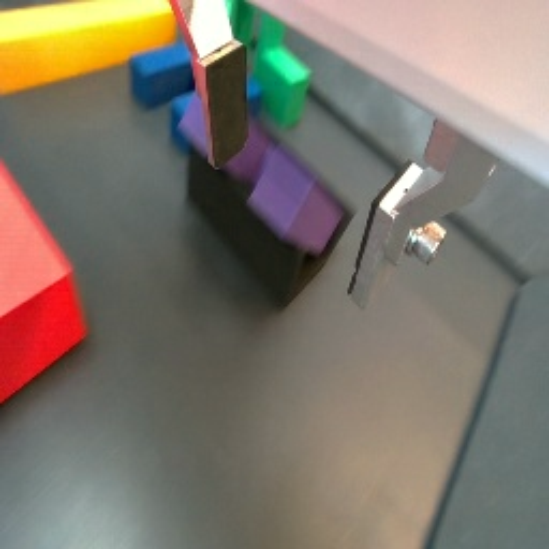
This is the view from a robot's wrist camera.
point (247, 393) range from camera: 22.6 cm
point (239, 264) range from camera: 27.9 cm
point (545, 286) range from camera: 32.4 cm
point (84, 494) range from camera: 17.7 cm
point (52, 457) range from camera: 18.2 cm
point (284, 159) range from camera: 20.4 cm
